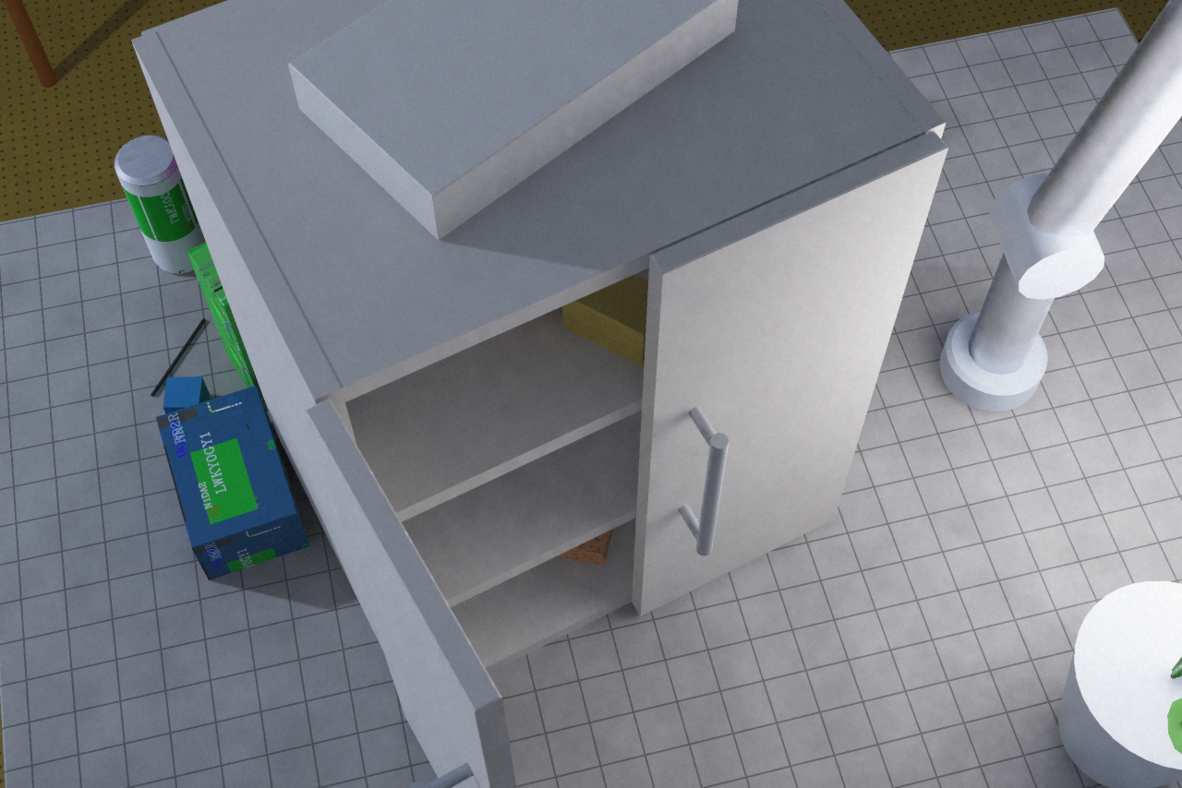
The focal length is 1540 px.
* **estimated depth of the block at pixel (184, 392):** 1272 mm
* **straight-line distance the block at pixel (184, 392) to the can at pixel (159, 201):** 160 mm
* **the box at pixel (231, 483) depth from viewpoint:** 1193 mm
